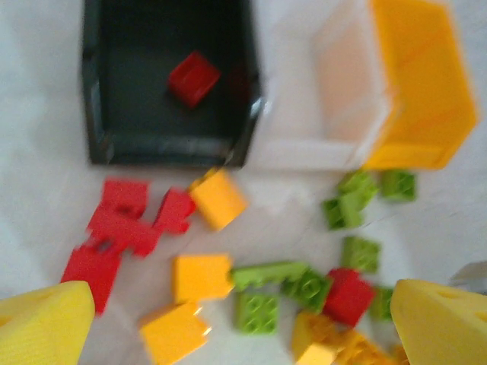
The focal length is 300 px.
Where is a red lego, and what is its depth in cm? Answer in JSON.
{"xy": [195, 76], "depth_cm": 26.1}
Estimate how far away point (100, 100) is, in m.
0.194
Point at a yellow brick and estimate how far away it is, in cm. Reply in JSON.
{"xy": [217, 197], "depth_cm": 23.7}
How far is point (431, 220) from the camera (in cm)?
35.7
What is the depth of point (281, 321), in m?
0.265
